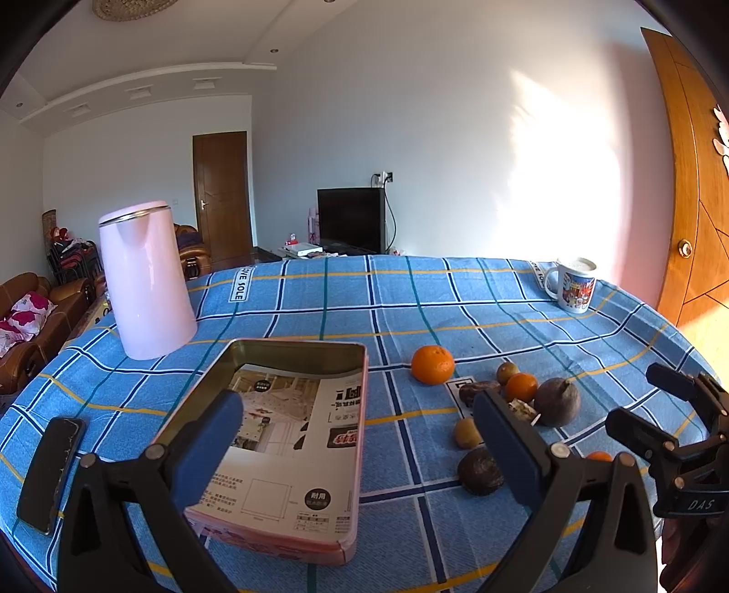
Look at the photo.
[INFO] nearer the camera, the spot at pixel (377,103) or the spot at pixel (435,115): spot at pixel (435,115)
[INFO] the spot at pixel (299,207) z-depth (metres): 2.81
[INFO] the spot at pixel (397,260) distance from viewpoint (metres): 0.52
